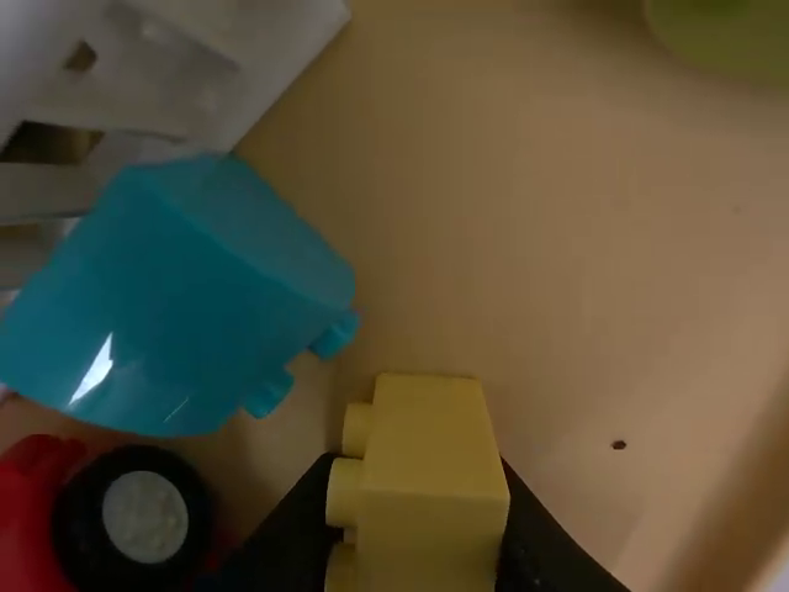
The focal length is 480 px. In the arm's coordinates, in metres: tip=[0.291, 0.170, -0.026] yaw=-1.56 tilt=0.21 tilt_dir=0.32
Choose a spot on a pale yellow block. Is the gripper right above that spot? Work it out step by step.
Pale yellow block: pixel (432, 482)
Spot straight below the gripper: (407, 475)
Error right in the picture ≈ 0.005 m
Error up in the picture ≈ 0.018 m
Picture right, in the arm's axes = (cos(yaw), sin(yaw)) = (cos(-1.56), sin(-1.56)) = (0.011, -1.000)
Picture up, in the arm's axes = (-sin(yaw), cos(yaw)) = (1.000, 0.011)
Move = error right × picture right + error up × picture up = 0.005 × (0.011, -1.000) + 0.018 × (1.000, 0.011) = (0.018, -0.005) m
New position = tip + move = (0.291, 0.170) + (0.018, -0.005) = (0.309, 0.165) m
Length of the move = √(0.018² + (-0.005)²) = 0.019 m
Lined up (within 0.02 m)? 0.019 < 0.02, so yes
